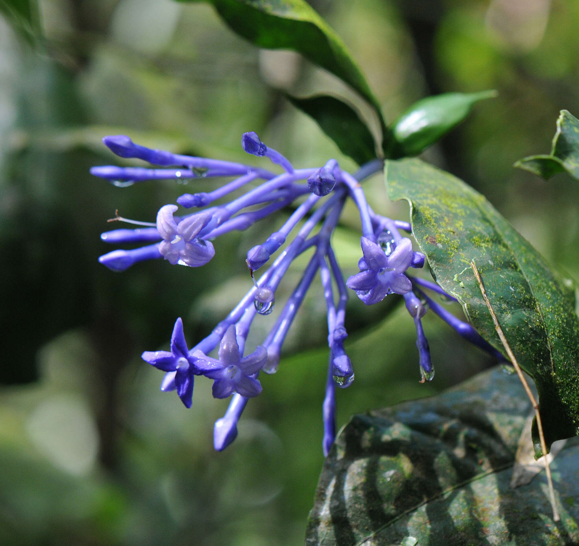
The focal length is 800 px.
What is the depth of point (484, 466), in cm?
14.1
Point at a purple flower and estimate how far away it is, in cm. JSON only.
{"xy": [177, 365], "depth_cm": 12.4}
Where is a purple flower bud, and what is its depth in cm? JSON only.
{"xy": [129, 257], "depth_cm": 14.5}
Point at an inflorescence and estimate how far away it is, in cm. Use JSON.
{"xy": [261, 295], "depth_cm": 13.1}
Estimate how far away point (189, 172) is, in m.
0.152
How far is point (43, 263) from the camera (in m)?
0.208
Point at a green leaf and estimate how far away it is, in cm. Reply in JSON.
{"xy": [432, 120], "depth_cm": 16.1}
